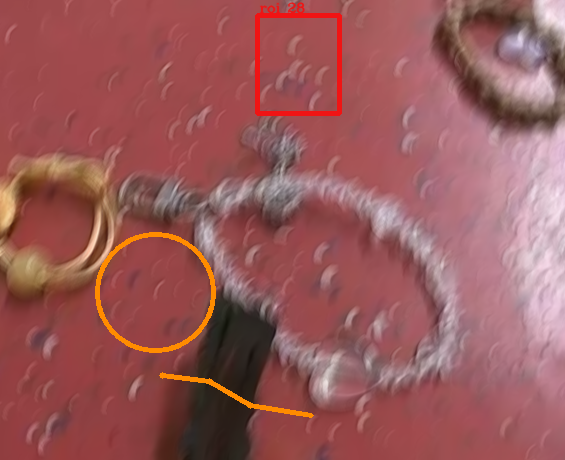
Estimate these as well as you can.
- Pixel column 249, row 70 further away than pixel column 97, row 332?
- yes
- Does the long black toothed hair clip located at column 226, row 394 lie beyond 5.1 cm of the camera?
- yes
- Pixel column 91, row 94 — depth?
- Pixel column 91, row 94 appears at a camera distance of 19.5 cm.
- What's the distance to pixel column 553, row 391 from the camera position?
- Looking through the camera, pixel column 553, row 391 is about 13.2 cm away.
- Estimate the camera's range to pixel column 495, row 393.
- Along the camera's viewing axis, pixel column 495, row 393 is 13.3 cm out.
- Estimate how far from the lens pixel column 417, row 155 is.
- Looking through the camera, pixel column 417, row 155 is about 16.7 cm away.
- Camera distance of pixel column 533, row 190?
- The distance between the lens and pixel column 533, row 190 is 15.8 cm.
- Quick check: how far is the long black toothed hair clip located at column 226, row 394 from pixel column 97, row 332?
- distance from the long black toothed hair clip located at column 226, row 394 to pixel column 97, row 332 is roughly 5.1 cm
